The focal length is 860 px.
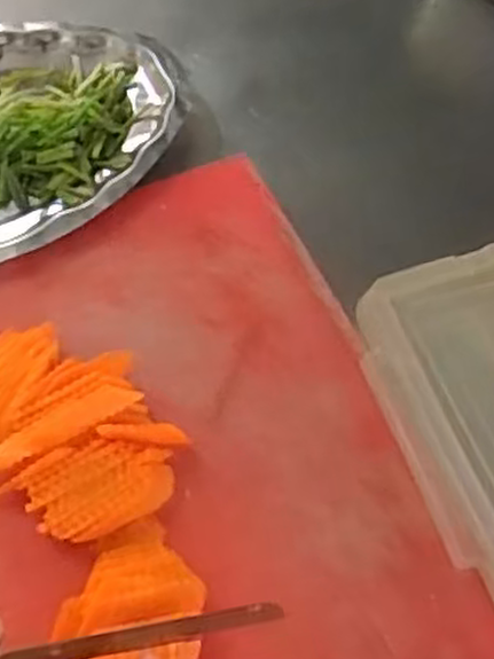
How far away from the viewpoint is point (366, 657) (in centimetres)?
54.9

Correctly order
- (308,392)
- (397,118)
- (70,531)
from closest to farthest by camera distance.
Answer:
1. (70,531)
2. (308,392)
3. (397,118)

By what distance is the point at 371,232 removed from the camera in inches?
30.92

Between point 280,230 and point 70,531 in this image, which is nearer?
point 70,531

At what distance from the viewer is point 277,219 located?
2.311 ft

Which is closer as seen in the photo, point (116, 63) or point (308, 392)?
point (308, 392)

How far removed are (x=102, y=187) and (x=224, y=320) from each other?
147mm

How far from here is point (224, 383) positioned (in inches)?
24.57

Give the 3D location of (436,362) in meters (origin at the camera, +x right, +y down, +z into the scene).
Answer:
(0.132, 0.022, 0.616)

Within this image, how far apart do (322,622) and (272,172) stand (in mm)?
377

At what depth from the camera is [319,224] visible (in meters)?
0.783

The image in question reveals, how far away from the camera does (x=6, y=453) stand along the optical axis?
571 mm

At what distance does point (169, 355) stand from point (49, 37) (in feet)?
1.046

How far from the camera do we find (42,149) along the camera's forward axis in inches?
27.50

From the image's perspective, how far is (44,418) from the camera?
1.897ft

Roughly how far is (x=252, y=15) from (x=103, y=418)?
17.81 inches

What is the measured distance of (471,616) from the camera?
0.555m

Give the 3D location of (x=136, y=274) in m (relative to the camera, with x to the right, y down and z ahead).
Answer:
(-0.085, -0.043, 0.663)

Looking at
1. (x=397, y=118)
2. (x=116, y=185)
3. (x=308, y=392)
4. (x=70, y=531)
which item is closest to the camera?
(x=70, y=531)

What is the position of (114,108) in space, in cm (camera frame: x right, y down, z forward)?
(-11.5, -19.1, 72.8)

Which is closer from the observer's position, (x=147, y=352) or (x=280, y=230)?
(x=147, y=352)

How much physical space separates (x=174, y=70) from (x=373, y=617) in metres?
0.475

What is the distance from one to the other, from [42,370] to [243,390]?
0.463 feet
